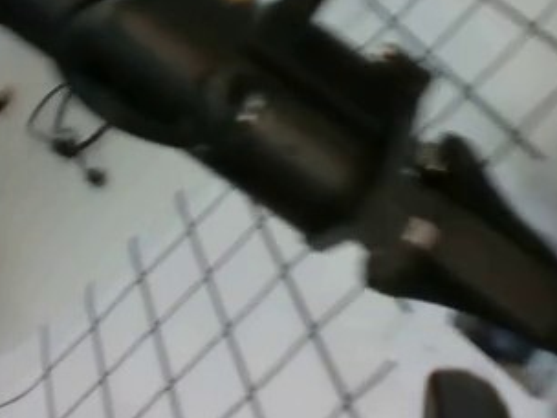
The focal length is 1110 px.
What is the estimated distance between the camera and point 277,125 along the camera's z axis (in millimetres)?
319

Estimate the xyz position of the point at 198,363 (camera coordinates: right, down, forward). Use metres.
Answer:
(-0.038, 0.074, 0.537)

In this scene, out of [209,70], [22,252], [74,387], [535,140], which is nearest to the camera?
[209,70]

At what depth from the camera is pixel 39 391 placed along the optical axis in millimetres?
631

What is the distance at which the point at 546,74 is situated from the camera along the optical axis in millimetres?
483

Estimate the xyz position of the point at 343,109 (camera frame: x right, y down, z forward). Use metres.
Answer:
(0.019, -0.030, 0.330)

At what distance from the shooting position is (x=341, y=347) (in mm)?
471

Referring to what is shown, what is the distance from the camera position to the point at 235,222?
0.590 metres

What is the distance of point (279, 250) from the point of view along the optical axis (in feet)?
1.786

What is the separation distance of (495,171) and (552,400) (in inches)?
5.19

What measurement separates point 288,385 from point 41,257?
1.000 feet

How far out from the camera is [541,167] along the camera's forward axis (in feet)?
1.464

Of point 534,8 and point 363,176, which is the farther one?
point 534,8

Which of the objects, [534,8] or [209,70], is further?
[534,8]

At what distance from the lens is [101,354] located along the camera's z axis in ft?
1.994

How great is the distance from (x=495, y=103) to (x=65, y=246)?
1.085ft

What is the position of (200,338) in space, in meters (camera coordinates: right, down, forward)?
(-0.038, 0.063, 0.548)

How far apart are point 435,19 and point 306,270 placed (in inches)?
6.00

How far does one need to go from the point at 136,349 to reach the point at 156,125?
27.6 cm

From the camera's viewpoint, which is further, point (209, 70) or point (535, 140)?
point (535, 140)

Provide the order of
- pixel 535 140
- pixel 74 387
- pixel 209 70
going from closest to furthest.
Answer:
pixel 209 70
pixel 535 140
pixel 74 387

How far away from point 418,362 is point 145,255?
0.810 feet

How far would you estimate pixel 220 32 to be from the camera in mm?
322
